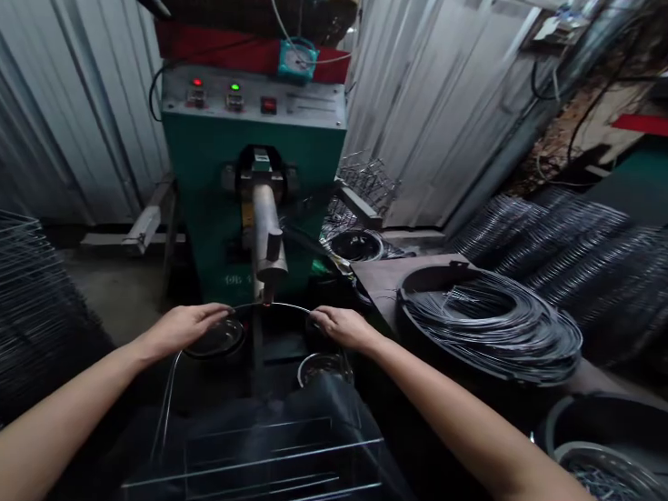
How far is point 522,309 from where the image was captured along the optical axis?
664 millimetres

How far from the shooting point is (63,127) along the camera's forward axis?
0.948 metres

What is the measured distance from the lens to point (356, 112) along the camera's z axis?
3.760ft

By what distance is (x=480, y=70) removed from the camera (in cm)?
113.6

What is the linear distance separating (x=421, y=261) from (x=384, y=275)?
0.192 meters

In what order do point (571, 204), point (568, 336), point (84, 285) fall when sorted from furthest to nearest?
point (571, 204), point (84, 285), point (568, 336)

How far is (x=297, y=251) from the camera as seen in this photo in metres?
0.898

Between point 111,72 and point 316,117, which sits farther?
point 111,72

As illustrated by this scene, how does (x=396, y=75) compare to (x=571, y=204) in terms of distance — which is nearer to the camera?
(x=396, y=75)

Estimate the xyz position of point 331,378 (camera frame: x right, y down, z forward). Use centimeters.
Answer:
(-0.7, 31.5, 54.5)

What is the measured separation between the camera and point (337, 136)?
23.79 inches

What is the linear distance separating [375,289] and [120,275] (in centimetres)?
120.0

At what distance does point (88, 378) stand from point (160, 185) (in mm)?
511

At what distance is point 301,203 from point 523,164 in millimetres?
1857

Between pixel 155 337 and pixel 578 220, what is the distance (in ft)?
5.520

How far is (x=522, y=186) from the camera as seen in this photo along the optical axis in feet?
6.371

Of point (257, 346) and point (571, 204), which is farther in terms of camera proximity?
point (571, 204)

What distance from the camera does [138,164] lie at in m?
1.137

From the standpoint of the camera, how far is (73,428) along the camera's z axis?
0.252 m

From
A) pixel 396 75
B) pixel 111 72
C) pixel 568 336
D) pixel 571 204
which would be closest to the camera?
pixel 568 336

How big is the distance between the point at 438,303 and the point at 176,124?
30.90 inches

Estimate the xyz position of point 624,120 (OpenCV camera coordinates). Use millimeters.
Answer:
(1277, -764, 1306)

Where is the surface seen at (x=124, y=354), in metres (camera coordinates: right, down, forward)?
(-0.231, 0.151, 0.312)
